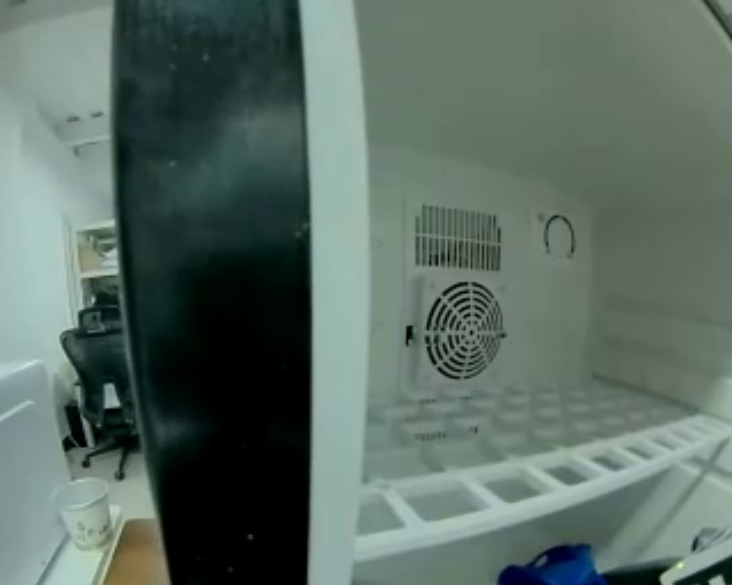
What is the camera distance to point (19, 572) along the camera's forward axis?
0.155 metres

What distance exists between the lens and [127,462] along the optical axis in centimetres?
184.2

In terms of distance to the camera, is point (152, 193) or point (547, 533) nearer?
point (152, 193)

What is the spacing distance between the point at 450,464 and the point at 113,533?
19.37 inches

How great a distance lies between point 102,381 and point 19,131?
1734 millimetres

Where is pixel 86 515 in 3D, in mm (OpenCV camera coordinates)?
(-346, 265, 275)

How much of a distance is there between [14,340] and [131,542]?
191.2 cm

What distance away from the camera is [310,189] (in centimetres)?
4.9

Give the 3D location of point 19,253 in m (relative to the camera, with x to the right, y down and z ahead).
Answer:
(-1.978, -0.413, 1.477)

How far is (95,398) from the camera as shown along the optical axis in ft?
5.340

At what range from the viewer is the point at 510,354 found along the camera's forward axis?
0.323 m

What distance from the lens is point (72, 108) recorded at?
7.795 feet

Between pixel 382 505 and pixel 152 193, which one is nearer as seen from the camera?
pixel 152 193

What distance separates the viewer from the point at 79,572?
0.740ft

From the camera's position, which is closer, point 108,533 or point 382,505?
point 382,505

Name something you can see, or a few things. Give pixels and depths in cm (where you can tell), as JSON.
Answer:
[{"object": "cloth", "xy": [558, 581]}, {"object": "paper cup", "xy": [86, 512], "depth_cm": 27.6}]

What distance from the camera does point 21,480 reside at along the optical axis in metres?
0.212

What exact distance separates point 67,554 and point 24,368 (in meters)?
0.264
